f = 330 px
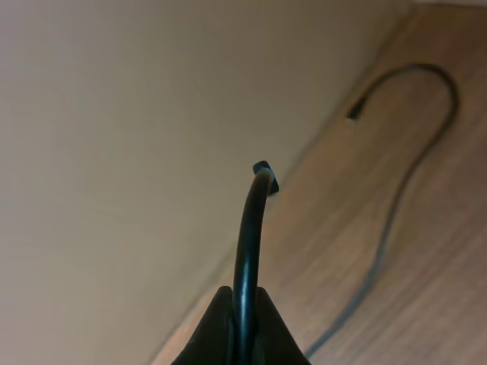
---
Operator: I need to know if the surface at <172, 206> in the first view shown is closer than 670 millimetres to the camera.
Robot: Yes.
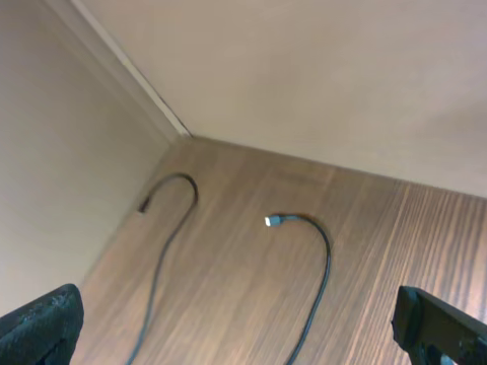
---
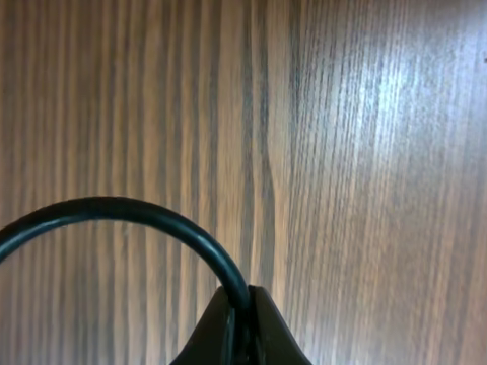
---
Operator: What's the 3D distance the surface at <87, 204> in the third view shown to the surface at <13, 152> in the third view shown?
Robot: Just about 108 millimetres.
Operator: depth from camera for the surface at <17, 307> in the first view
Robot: Around 397 millimetres.
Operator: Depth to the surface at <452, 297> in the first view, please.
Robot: Estimated at 338 millimetres.
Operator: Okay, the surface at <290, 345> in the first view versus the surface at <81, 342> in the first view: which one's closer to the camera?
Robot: It's the surface at <290, 345> in the first view.
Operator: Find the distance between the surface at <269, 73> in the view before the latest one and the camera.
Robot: About 451 millimetres from the camera.
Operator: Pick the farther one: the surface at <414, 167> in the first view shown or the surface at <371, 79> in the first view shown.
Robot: It would be the surface at <371, 79> in the first view shown.
